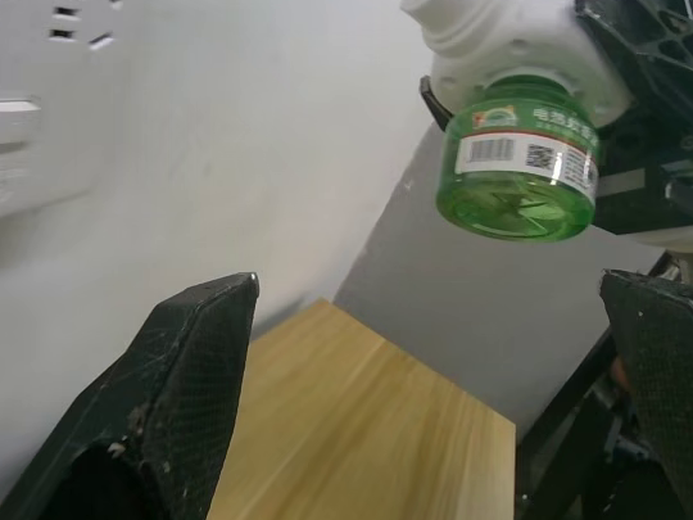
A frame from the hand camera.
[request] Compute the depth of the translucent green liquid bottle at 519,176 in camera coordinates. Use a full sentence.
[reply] In camera coordinates, the translucent green liquid bottle at 519,176 has a depth of 12 cm.
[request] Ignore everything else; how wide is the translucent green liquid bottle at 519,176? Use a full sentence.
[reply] The span of the translucent green liquid bottle at 519,176 from edge to edge is 4 cm.
